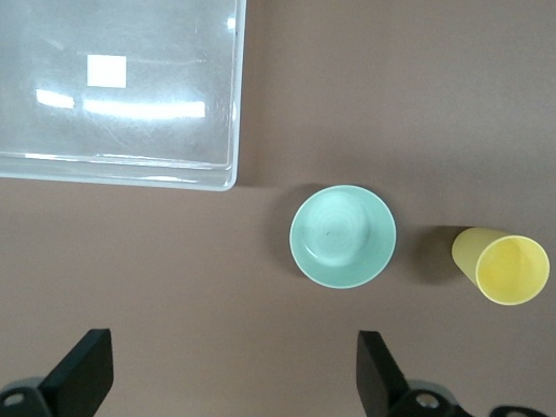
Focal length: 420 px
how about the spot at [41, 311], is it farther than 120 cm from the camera Nope.
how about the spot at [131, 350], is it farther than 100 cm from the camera Nope.
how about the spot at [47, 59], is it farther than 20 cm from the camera Yep.
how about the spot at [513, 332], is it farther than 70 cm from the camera Nope.
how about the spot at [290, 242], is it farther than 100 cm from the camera Nope.
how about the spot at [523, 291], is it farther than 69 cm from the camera Nope.
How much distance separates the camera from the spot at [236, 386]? Around 55.3 cm.
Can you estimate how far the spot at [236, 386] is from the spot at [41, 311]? It comes to 27.1 cm.
